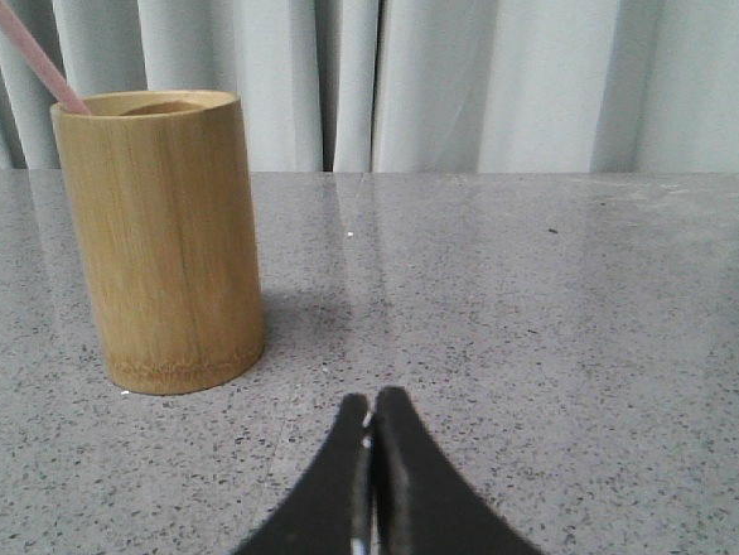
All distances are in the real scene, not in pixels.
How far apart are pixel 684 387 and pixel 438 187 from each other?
1.185ft

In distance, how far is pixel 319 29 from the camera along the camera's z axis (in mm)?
641

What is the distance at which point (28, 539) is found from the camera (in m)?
0.216

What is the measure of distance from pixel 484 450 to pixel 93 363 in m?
0.200

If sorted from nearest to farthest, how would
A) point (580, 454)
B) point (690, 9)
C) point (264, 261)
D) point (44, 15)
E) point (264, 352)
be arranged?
point (580, 454)
point (264, 352)
point (264, 261)
point (690, 9)
point (44, 15)

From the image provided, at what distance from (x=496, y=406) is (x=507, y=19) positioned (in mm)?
494

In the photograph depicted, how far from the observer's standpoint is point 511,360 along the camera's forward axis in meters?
0.318

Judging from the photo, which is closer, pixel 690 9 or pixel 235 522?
pixel 235 522

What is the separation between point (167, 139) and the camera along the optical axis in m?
0.245

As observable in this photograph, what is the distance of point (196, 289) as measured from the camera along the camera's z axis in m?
0.272

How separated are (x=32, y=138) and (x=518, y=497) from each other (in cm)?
68.0

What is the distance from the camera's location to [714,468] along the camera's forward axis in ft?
0.799

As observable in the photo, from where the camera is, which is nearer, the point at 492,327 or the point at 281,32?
the point at 492,327

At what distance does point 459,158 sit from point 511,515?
52.8 cm

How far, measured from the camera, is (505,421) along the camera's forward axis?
0.271 m

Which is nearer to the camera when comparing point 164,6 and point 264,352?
point 264,352

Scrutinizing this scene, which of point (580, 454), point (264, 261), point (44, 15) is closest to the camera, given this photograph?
point (580, 454)

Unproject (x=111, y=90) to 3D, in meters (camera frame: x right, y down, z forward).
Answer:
(-0.286, -0.208, 0.692)

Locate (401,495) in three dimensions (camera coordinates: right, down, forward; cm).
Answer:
(0.4, 2.7, 7.9)

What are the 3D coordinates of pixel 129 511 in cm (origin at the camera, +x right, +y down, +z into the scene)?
(-8.6, 8.4, 22.7)

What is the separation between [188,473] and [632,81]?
0.603m

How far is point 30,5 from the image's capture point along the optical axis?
2.171 feet

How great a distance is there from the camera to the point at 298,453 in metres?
0.253
